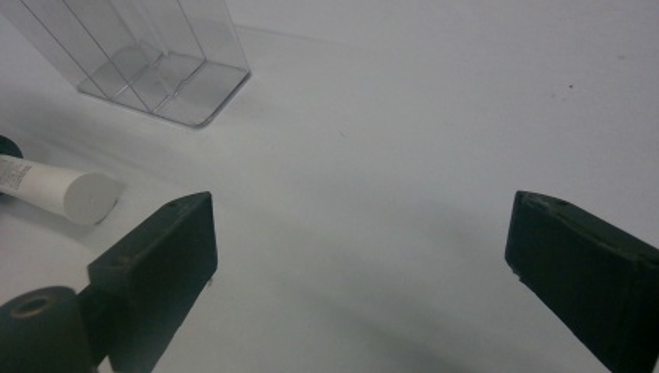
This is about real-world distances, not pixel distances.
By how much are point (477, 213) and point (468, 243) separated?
16 millimetres

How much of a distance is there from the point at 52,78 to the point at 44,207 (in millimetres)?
160

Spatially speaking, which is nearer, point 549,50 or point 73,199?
point 73,199

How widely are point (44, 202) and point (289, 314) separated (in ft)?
0.435

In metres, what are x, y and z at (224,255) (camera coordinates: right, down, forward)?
(-0.048, 0.032, 0.156)

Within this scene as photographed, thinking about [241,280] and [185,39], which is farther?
[185,39]

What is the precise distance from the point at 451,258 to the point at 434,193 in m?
0.033

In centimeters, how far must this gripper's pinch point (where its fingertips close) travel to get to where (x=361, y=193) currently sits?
5.4

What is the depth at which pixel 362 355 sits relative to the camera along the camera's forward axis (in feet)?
0.413

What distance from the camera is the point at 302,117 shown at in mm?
200

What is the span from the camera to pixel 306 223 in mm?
160

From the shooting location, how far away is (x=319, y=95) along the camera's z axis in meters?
0.210

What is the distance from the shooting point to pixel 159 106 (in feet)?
0.698

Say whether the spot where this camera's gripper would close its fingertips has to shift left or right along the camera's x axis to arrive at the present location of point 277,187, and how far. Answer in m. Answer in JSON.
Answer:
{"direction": "left", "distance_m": 0.035}

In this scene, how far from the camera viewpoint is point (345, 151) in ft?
0.595

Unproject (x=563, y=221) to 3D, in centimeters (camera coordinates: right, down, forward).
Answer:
(5.2, 0.8, 7.4)

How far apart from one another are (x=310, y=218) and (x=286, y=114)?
0.074m

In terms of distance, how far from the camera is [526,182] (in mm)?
157

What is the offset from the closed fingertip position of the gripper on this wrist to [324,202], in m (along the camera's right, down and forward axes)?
(-0.011, 0.002, 0.053)

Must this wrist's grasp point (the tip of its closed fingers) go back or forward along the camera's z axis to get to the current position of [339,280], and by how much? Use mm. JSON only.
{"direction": "forward", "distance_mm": 30}

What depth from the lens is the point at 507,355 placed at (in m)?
0.119

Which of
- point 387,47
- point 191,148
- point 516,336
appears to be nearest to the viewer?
point 516,336

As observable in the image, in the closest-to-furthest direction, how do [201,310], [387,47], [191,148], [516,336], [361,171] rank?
[516,336] → [201,310] → [361,171] → [191,148] → [387,47]

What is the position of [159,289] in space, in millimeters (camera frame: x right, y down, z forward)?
(-34, 21, 68)

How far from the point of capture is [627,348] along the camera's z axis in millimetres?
62

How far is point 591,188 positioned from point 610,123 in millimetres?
45

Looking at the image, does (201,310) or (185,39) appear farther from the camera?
(185,39)
